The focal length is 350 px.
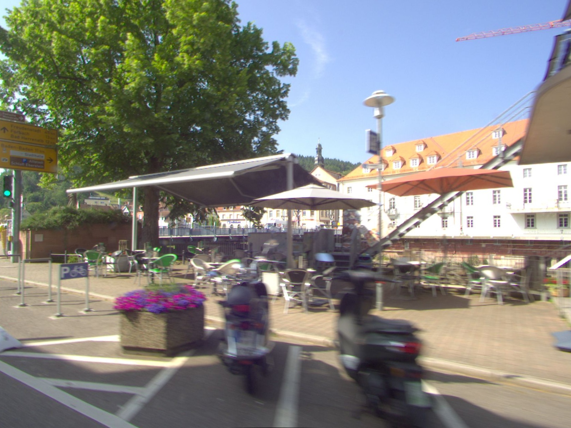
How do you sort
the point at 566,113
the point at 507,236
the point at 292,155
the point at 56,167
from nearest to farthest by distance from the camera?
the point at 566,113 → the point at 292,155 → the point at 56,167 → the point at 507,236

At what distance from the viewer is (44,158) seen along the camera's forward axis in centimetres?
1492

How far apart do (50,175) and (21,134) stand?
2.98m

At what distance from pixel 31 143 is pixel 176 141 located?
23.1 feet

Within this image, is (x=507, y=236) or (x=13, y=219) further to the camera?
(x=507, y=236)

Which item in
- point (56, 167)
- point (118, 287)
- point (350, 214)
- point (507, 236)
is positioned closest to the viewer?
point (118, 287)

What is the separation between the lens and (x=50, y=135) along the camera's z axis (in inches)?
597

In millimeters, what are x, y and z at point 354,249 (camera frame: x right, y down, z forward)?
(2213, 1101, 11416)

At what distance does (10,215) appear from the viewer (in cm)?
1593

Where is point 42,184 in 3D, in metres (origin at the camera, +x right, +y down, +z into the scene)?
(-12.09, -1.41, 17.00)

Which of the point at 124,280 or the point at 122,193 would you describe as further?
the point at 122,193

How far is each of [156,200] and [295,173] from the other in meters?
8.39

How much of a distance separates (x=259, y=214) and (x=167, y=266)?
797 cm

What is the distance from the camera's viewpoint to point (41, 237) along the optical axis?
47.8 feet

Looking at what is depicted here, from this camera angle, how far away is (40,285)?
8804 millimetres

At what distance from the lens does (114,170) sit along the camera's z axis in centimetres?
1535

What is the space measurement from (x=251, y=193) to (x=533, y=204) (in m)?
51.1

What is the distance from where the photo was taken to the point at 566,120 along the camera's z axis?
6.63 meters

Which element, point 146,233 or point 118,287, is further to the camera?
point 146,233

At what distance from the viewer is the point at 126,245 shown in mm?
14575

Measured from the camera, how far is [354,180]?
226 ft

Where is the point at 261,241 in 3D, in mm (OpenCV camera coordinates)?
(-991, 1073, 13978)

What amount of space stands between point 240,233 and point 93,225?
2313 cm
